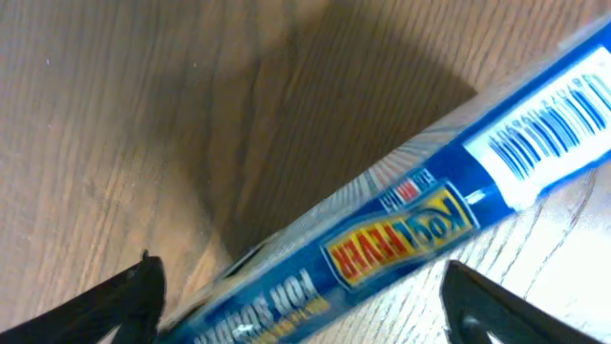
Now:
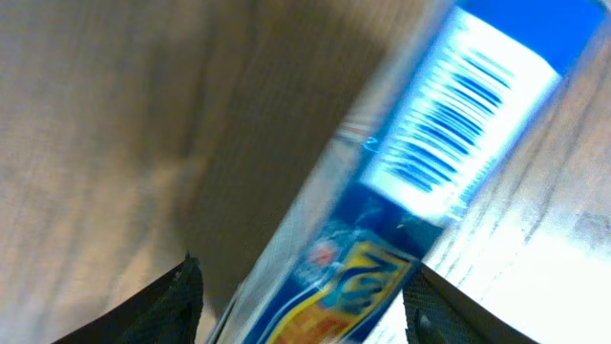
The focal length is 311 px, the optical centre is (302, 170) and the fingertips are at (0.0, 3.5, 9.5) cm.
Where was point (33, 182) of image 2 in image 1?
[111, 198]
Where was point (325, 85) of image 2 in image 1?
[363, 90]
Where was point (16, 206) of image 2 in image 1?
[100, 220]
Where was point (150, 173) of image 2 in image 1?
[210, 182]
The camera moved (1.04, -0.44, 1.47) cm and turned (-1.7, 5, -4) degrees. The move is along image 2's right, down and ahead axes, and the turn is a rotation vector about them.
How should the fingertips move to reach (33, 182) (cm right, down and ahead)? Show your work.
In image 1: (111, 198)
Lens distortion: small
With the camera's turn undone = (111, 198) rotated by (1.7, -5, 4) degrees = (70, 175)
Parallax in x = 70 - 33 = 37 px
Pixels from centre = 70 - 302 = -232 px
Depth = (focal length * move right - pixels from centre * move ahead) / parallax = (311 * 1.04 - (-232) * 1.47) / 37 = (323.44 - (-341.04)) / 37 = 664.48 / 37 = 18.0 cm
Right of the camera: about -15.8 cm
Down from the camera: about 0.7 cm
From the fingertips = (right, down, depth) - fingertips = (-15.8, 0.7, 18.0) - (0.0, 3.5, 9.5) = (-15.8, -2.8, 8.5) cm
Is that point where the fingertips would close? no
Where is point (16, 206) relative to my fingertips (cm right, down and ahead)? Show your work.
In image 1: (100, 220)
Lens distortion: small
With the camera's turn undone = (100, 220) rotated by (1.7, -5, 4) degrees = (57, 197)
Parallax in x = 57 - 16 = 41 px
Pixels from centre = 57 - 302 = -245 px
Depth = (focal length * move right - pixels from centre * move ahead) / parallax = (311 * 1.04 - (-245) * 1.47) / 41 = (323.44 - (-360.15)) / 41 = 683.59 / 41 = 16.7 cm
Right of the camera: about -15.6 cm
Down from the camera: about 2.0 cm
From the fingertips = (right, down, depth) - fingertips = (-15.6, 2.0, 16.7) - (0.0, 3.5, 9.5) = (-15.6, -1.5, 7.2) cm
Is that point where the fingertips would close? no
